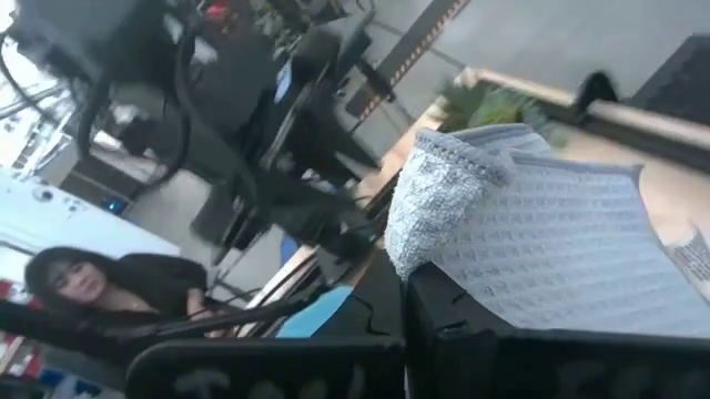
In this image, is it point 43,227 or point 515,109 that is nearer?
point 515,109

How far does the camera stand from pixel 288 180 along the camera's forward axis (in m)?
0.26

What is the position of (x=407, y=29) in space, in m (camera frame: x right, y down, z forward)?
(0.484, -1.629, 3.387)

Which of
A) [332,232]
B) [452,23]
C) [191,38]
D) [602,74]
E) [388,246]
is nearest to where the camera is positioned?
[388,246]

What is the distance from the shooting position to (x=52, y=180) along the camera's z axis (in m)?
3.53

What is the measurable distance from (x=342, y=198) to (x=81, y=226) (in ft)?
13.42

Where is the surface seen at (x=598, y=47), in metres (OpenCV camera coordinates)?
(1.122, -0.716, 1.649)

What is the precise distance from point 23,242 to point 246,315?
3715 millimetres

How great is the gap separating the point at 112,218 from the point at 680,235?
13.971 feet

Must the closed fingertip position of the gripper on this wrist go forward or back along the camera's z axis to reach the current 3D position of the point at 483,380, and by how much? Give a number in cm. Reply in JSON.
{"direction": "back", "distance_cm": 6.2}

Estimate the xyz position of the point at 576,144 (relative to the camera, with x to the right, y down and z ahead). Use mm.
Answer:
(279, -72, 453)

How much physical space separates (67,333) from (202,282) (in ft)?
2.97

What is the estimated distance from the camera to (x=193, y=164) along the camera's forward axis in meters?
0.26

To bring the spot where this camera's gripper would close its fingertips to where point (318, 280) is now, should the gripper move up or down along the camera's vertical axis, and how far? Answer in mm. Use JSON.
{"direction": "down", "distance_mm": 126}

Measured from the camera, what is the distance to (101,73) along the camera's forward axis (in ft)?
0.70

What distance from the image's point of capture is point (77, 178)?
3.67 meters

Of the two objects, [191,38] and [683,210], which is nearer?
[191,38]

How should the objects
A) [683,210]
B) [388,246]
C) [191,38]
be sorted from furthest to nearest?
[683,210] → [191,38] → [388,246]

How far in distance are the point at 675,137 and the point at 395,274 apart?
16.64 inches

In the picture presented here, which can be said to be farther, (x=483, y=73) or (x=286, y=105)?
(x=483, y=73)

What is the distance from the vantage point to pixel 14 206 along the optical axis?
124.81 inches

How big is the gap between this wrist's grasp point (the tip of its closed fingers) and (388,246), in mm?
11

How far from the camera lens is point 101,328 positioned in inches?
22.17

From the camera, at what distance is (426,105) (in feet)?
8.05

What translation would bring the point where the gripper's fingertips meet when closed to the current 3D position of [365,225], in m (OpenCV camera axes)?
(0.005, 0.024, 0.526)

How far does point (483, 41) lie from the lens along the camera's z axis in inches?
93.95
